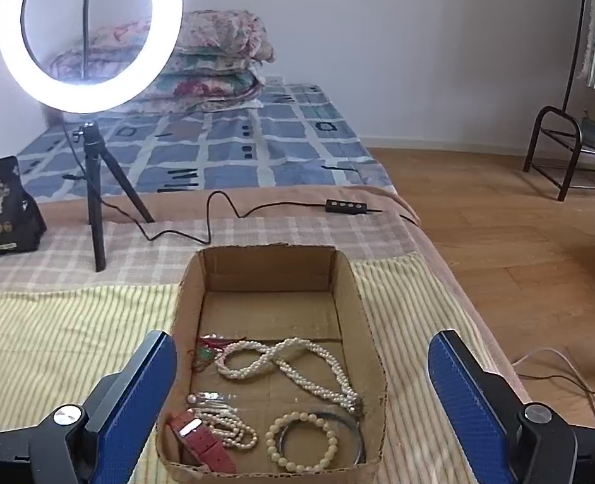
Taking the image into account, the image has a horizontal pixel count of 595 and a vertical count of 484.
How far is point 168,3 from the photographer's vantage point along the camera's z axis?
0.358 m

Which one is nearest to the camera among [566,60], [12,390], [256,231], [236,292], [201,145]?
[12,390]

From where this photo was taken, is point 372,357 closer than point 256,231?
Yes

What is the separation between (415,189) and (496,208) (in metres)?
0.334

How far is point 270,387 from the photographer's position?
1.150 ft

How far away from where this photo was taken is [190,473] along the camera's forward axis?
0.737 feet

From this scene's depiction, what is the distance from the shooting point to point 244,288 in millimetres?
454

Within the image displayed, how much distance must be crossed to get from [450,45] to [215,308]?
1.701 m

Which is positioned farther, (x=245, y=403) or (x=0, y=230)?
(x=0, y=230)

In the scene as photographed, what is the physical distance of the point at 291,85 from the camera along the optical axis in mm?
1557

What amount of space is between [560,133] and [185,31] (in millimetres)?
1721

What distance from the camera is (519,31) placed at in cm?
150.4

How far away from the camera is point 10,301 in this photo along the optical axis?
411 millimetres

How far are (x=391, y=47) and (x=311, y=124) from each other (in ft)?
2.563

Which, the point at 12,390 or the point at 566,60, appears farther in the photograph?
the point at 566,60

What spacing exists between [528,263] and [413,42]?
1.096 metres

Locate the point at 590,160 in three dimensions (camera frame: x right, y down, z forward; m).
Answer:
(1.736, -0.469, 1.793)

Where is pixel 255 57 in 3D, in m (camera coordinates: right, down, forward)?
(-0.132, -0.572, 1.112)

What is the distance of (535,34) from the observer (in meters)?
1.508

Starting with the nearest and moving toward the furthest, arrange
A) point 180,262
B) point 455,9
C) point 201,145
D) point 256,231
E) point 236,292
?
point 236,292, point 180,262, point 256,231, point 201,145, point 455,9

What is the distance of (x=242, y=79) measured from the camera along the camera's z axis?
3.746 ft

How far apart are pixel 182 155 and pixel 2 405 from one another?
0.693 m

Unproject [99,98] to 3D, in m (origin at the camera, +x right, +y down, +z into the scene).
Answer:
(-0.250, -0.179, 0.420)
